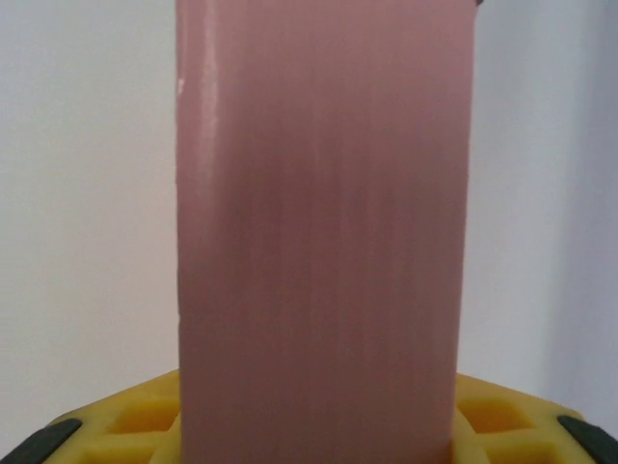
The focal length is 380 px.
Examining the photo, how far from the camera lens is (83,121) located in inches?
5.34

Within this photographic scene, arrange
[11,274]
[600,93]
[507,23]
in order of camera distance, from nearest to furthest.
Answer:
[11,274], [507,23], [600,93]

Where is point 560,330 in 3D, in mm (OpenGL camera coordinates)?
(258, -102, -386)

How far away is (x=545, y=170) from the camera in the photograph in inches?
12.88

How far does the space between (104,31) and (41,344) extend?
4.58 inches

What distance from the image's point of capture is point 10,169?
125 millimetres

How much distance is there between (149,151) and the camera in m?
0.150

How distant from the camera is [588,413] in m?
0.393

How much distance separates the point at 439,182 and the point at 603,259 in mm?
434

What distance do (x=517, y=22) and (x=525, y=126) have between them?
3.03 inches

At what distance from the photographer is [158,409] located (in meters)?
0.069

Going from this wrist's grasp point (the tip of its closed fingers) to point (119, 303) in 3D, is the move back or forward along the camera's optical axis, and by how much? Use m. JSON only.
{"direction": "forward", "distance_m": 0.057}

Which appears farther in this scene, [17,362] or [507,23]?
[507,23]

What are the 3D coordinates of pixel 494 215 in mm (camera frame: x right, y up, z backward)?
(144, 13, -293)

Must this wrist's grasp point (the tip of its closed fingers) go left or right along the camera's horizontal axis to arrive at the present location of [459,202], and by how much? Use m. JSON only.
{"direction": "right", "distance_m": 0.020}

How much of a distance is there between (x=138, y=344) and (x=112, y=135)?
8.5 centimetres

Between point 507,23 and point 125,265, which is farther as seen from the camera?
point 507,23

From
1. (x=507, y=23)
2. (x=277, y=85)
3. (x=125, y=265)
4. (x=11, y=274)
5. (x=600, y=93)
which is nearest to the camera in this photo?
(x=277, y=85)

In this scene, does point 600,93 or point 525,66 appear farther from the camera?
point 600,93

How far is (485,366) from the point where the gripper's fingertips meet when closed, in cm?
27.4

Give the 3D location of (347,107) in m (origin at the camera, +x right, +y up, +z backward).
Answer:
(0.005, 0.017, -0.051)

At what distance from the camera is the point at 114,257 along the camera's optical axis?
0.482ft

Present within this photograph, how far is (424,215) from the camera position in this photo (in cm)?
5.4

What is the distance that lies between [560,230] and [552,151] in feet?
0.258

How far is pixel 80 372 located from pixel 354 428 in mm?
134

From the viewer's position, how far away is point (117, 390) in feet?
0.502

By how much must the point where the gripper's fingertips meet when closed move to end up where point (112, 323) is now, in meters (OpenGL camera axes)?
(-0.080, -0.001, -0.056)
